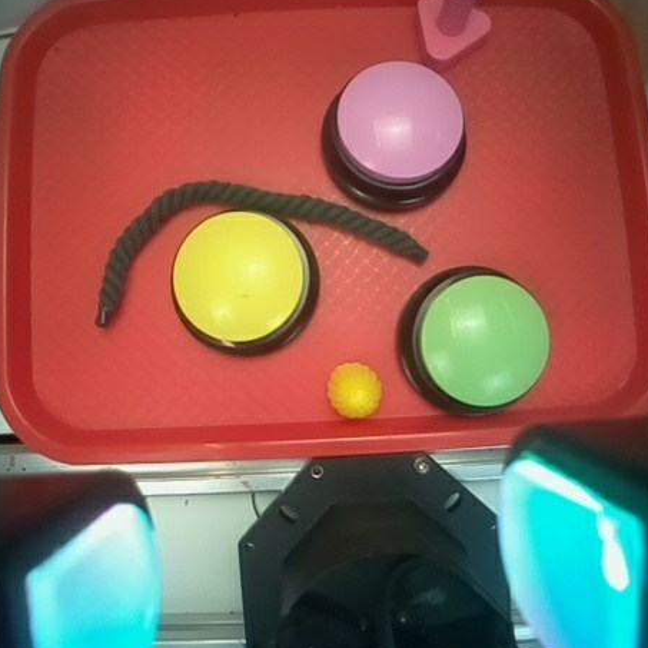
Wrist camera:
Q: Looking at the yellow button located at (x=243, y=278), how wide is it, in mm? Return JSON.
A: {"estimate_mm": 72}
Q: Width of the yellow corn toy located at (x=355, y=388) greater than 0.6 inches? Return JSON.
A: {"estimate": true}
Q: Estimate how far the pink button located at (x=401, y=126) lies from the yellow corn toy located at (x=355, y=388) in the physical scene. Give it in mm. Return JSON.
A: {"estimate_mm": 148}
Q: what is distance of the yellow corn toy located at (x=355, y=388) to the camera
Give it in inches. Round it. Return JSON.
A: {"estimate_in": 10}
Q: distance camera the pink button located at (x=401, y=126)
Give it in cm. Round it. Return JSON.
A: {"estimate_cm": 26}
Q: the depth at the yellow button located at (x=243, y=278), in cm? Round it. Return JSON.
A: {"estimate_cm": 25}
